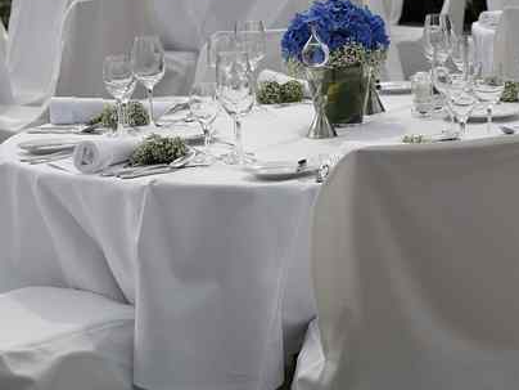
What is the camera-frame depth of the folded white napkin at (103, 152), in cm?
289.6
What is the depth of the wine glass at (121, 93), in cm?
326.8
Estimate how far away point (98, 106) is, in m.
3.521
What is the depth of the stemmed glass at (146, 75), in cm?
338.3
